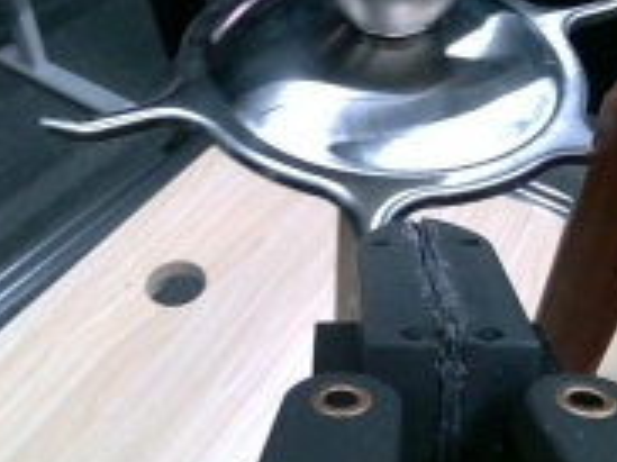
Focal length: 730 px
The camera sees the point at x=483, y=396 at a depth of 80 millimetres.
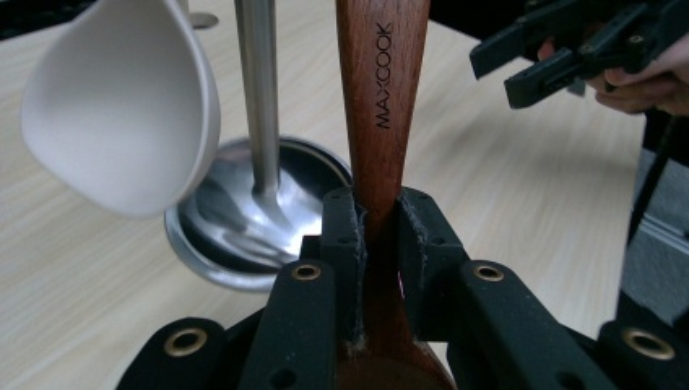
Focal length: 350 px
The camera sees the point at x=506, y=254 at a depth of 271 millimetres.
